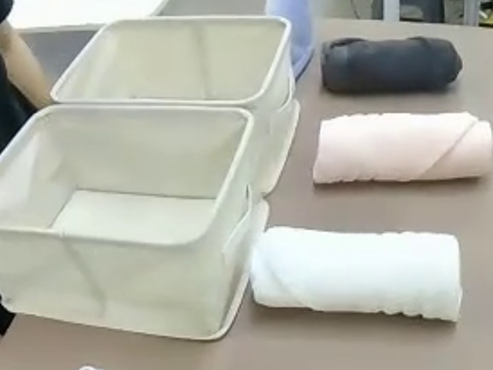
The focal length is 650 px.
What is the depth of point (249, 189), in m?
0.693
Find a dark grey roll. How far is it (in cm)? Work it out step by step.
Pixel: (420, 65)
Opposite edges: (322, 66), (461, 66)
Apparent size = 461 - 322 = 139 px
Physical size ~ 20.9 cm
Depth = focal length * physical size / apparent size = 650 * 20.9 / 139 = 97.7 cm
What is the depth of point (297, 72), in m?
1.011
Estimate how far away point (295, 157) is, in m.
0.864
